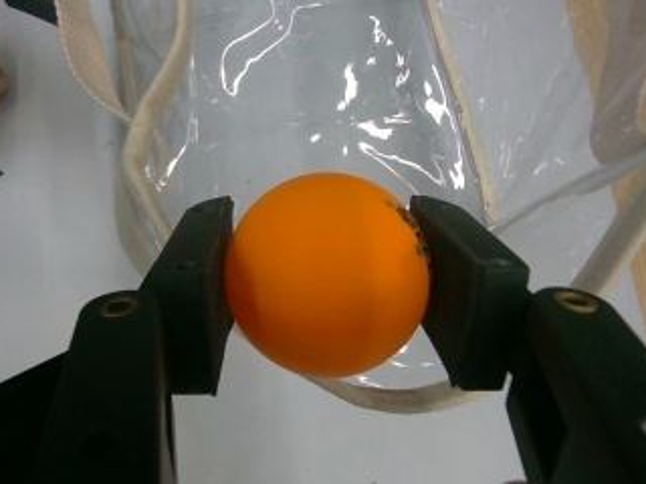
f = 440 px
proximity winner the spot at pixel (435, 61) vs the orange ball at (328, 273): the orange ball at (328, 273)
proximity winner the spot at pixel (428, 355) vs the spot at pixel (170, 311): the spot at pixel (170, 311)
proximity winner the spot at pixel (112, 67) vs the spot at pixel (505, 355): the spot at pixel (505, 355)
